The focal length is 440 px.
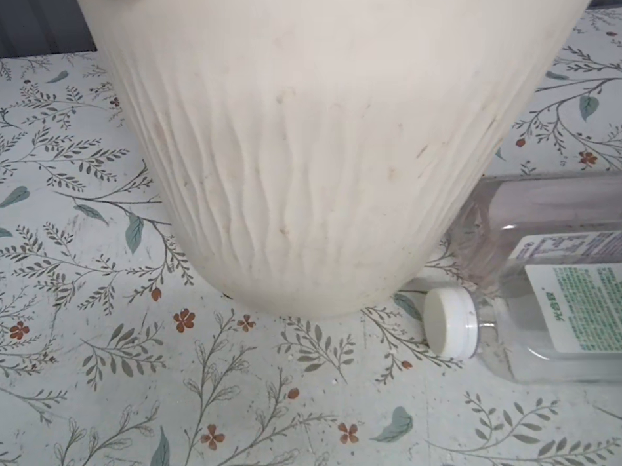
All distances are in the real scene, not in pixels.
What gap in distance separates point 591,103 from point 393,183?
33.0 centimetres

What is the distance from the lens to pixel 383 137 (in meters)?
0.180

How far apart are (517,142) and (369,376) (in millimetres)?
238

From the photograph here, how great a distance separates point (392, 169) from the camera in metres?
0.198

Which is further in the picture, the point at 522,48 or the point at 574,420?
the point at 574,420

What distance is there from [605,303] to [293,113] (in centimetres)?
22.8

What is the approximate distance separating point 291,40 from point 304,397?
0.214m

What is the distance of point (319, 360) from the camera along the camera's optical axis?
30.3 cm

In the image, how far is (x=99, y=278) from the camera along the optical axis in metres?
0.322

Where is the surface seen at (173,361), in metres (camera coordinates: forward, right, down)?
(0.292, -0.096, 0.084)

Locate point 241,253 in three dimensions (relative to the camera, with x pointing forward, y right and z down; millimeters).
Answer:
(256, -42, 12)

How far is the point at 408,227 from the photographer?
0.247m

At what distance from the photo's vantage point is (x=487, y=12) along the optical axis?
149mm

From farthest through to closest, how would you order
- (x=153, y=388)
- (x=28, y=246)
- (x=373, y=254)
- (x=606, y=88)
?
(x=606, y=88)
(x=28, y=246)
(x=153, y=388)
(x=373, y=254)

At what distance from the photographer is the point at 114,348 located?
11.51 inches

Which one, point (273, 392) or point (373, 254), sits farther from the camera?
point (273, 392)

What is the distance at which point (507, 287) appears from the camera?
29.6 centimetres

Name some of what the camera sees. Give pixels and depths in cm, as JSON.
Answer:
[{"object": "bin", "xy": [294, 122], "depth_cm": 16.7}, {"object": "pink-tinted bottle", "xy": [587, 204], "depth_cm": 30.6}]
